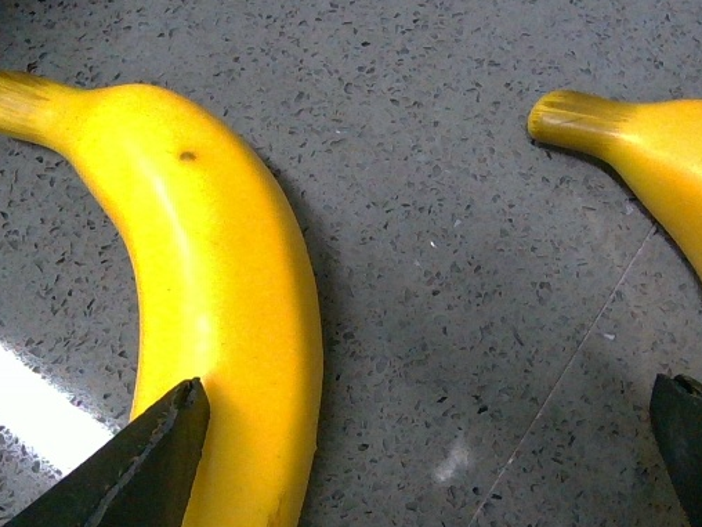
Range to point (433, 347)?
[1] 15.1 centimeters
[2] 21.9 centimeters
1
If I drew a straight line from point (517, 248) to point (546, 325), how long would it be?
[1] 5.2 centimeters
[2] 2.4 centimeters
2
Next: depth of point (368, 13) minus depth of point (546, 325).
[1] 2.6 centimeters
[2] 4.4 centimeters
1
Depth comparison between point (517, 248) and point (427, 509): which is farther?
[1] point (517, 248)
[2] point (427, 509)
1
Estimate how far from the lens point (552, 476) is.
[1] 14.4 centimeters
[2] 6.7 centimeters
[3] 31.2 centimeters
[4] 67.4 centimeters
1
